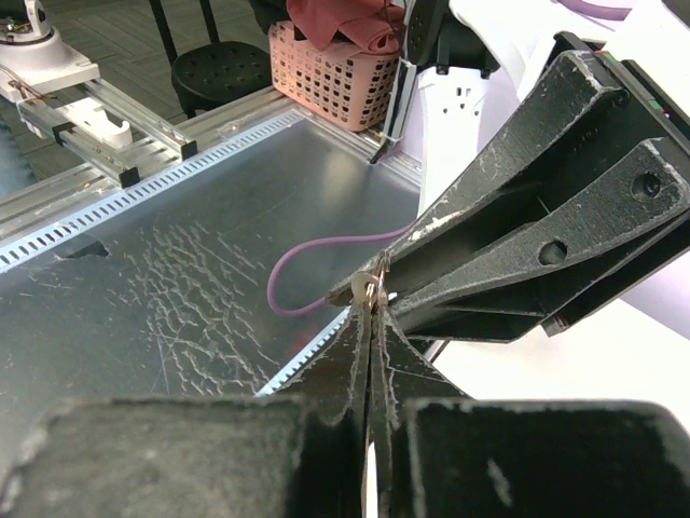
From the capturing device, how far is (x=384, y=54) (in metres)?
0.746

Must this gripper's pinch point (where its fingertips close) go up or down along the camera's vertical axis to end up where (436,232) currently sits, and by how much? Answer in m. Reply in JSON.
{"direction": "up", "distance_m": 0.027}

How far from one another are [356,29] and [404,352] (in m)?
0.740

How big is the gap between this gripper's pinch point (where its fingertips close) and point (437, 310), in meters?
0.034

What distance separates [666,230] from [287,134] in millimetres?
787

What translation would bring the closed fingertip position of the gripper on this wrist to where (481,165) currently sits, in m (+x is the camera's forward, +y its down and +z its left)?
(0.009, -0.050, -0.039)

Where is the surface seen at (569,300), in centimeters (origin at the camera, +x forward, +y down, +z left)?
(16.7, 1.5, -8.4)

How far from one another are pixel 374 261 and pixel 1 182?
75.8 centimetres

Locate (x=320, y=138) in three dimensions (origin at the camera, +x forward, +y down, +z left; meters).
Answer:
(0.869, -0.223, 0.043)

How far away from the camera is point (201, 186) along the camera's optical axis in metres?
0.740

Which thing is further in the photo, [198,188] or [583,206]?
[198,188]

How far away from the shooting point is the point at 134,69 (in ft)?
7.732

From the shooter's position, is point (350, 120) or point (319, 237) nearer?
point (319, 237)

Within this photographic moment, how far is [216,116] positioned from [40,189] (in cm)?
31.2

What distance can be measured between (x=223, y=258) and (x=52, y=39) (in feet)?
1.630

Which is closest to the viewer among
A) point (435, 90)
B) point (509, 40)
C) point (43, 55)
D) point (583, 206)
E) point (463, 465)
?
point (463, 465)

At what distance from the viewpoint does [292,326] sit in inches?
23.28

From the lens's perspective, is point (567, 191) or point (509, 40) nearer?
point (567, 191)

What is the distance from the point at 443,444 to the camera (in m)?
0.032

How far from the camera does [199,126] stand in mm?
840

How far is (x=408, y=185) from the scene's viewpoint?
0.815m

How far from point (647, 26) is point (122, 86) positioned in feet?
8.210

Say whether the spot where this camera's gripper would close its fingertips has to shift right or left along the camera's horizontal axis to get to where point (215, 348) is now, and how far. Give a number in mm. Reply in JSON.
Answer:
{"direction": "left", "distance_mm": 160}

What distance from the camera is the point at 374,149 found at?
2.850ft

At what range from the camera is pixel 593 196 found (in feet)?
0.445

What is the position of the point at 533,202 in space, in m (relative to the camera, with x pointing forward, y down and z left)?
(0.163, -0.020, -0.068)

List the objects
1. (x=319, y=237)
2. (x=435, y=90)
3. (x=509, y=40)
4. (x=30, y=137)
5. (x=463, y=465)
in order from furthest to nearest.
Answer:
(x=30, y=137) > (x=319, y=237) > (x=435, y=90) > (x=509, y=40) > (x=463, y=465)
